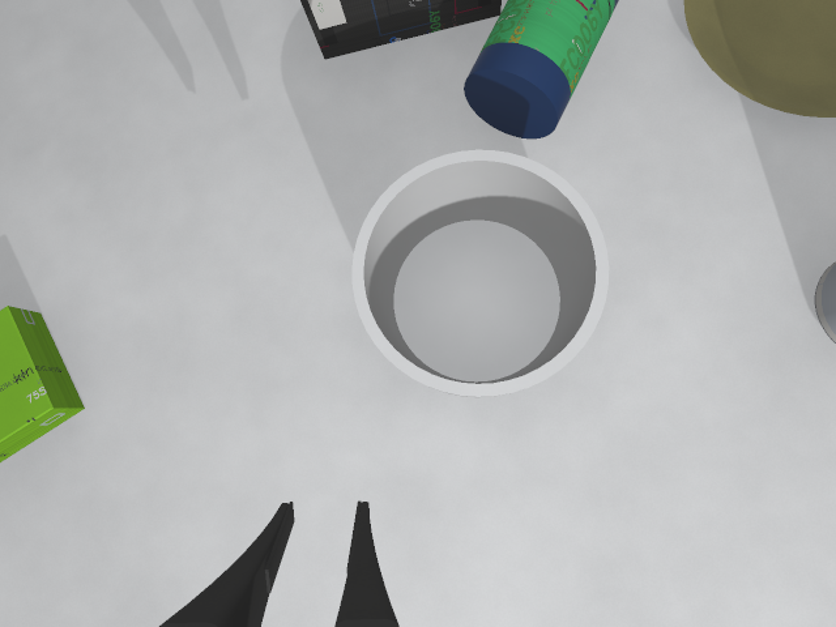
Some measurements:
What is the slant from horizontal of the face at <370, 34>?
roughly 90°
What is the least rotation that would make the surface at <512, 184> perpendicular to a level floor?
roughly 1°
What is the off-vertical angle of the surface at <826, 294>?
roughly 0°
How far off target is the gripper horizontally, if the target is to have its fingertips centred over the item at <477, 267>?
roughly 10 cm
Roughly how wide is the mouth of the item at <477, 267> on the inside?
roughly 9 cm
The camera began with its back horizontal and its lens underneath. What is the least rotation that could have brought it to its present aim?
roughly 12°
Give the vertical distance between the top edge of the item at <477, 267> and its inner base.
roughly 6 cm
